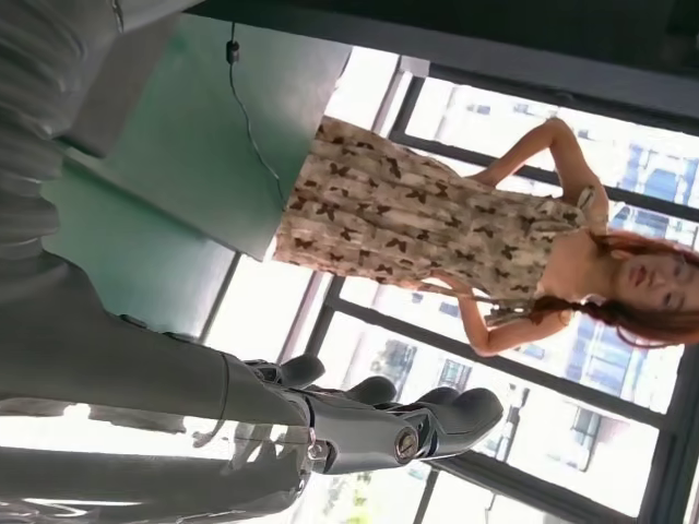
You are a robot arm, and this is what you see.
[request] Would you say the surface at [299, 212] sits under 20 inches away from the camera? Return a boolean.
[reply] False
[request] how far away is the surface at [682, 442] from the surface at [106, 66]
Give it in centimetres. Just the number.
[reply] 230.5
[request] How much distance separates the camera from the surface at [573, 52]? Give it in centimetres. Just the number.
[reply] 25.9
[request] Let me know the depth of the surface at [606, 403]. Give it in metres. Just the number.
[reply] 1.960
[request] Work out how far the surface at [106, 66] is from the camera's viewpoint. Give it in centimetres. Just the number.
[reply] 31.9
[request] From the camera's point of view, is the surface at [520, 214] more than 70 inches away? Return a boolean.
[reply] False
